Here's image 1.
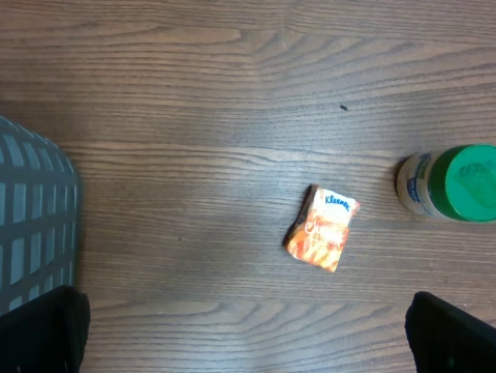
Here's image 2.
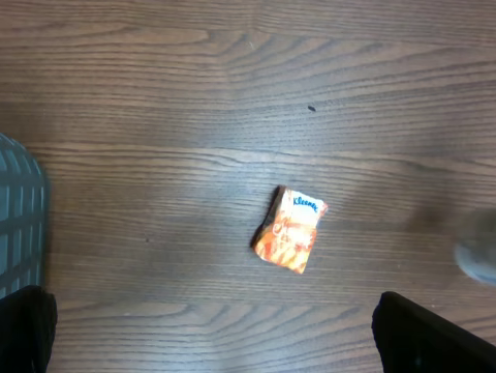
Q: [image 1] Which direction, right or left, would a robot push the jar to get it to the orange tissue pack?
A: left
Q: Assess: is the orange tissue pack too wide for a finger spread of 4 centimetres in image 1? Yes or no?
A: yes
